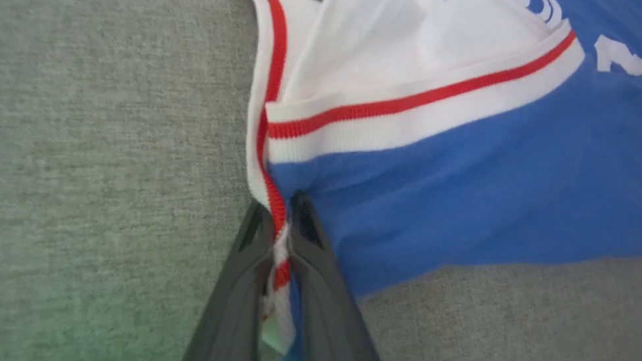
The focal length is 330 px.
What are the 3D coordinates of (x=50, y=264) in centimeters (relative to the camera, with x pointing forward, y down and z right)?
(8.1, 2.3, -7.1)

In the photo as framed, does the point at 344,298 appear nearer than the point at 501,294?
Yes

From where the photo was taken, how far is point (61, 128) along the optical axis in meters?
0.086

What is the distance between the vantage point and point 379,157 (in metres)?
0.109

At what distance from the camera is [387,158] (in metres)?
0.111

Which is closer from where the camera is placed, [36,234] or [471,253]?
[36,234]

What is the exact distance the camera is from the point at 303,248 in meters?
0.078

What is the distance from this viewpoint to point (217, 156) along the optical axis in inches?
3.95

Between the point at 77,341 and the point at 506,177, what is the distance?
0.150 m

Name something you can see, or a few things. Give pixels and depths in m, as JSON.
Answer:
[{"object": "garment", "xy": [500, 188], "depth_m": 0.130}]

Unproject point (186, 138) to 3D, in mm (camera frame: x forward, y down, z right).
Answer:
(98, -13, -42)

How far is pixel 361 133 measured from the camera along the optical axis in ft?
0.351

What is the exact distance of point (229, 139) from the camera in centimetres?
10.3

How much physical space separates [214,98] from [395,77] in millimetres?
66

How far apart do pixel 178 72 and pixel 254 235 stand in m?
0.060

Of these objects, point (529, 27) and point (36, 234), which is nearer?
point (36, 234)

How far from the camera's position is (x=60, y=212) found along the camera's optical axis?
0.083 m

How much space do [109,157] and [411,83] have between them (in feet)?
0.337
